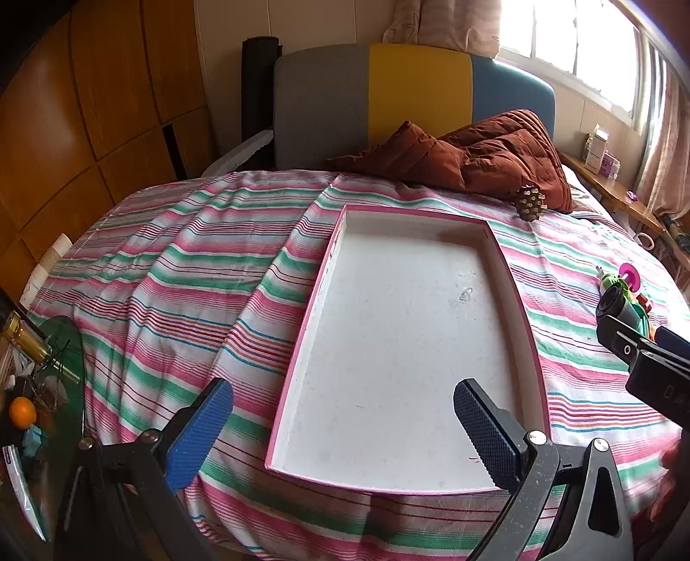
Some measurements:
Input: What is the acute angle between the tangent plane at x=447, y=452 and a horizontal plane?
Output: 1°.
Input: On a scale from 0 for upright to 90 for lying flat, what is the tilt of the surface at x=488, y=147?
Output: 67°.
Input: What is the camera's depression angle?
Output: 44°.
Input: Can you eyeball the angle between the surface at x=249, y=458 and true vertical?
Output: 90°.
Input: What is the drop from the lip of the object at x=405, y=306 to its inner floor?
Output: 24 millimeters.
